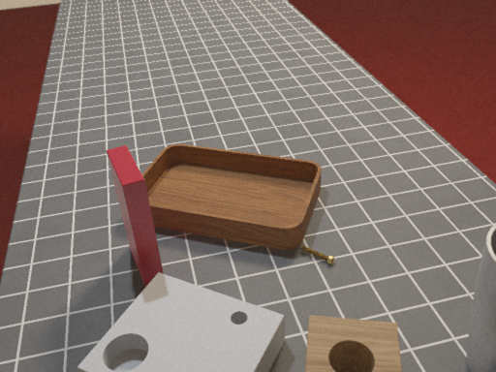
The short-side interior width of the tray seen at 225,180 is 12 centimetres.
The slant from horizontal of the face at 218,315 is 0 degrees.
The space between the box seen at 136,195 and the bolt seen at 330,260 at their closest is 14 centimetres.
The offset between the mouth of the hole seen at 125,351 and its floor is 2 centimetres.
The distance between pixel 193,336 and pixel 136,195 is 12 centimetres.
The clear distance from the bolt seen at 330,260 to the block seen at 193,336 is 10 centimetres.
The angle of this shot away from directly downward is 55 degrees.
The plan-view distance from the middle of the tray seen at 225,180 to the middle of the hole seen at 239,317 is 20 centimetres.
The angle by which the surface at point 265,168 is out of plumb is 1 degree.
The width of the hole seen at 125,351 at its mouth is 3 centimetres.
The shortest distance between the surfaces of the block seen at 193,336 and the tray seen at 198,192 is 9 centimetres.
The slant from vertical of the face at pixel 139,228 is 0 degrees.
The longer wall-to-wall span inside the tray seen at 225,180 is 19 centimetres.
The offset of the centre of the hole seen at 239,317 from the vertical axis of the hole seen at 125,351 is 9 centimetres.
